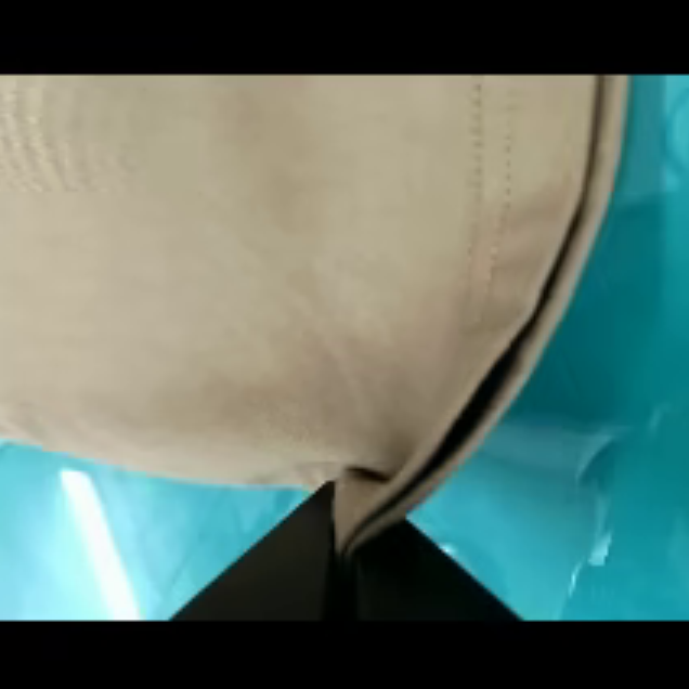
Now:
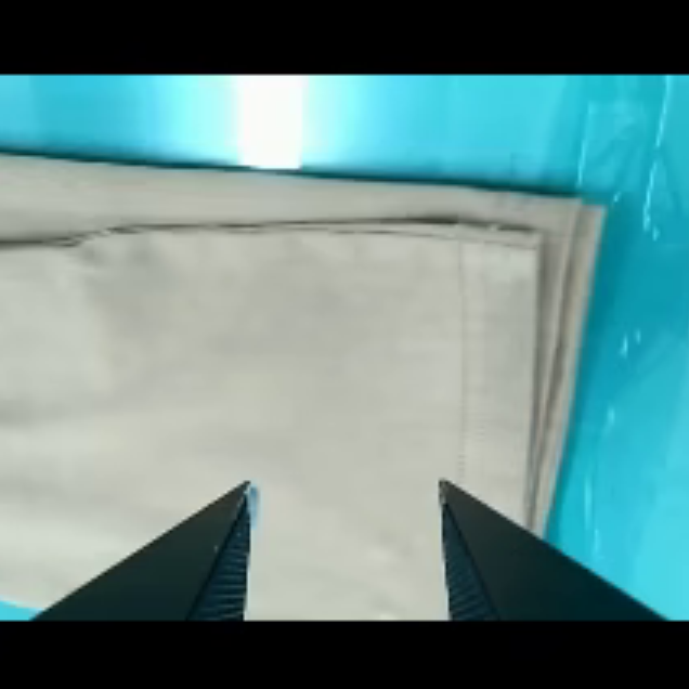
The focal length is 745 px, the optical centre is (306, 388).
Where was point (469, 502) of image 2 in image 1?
on the gripper
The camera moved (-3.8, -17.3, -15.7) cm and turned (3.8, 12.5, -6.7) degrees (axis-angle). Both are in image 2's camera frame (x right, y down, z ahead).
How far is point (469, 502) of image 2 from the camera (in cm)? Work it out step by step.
Same point in image 1: it moves with the camera, so can't triangulate
Depth by eye ≈ 14.9 cm
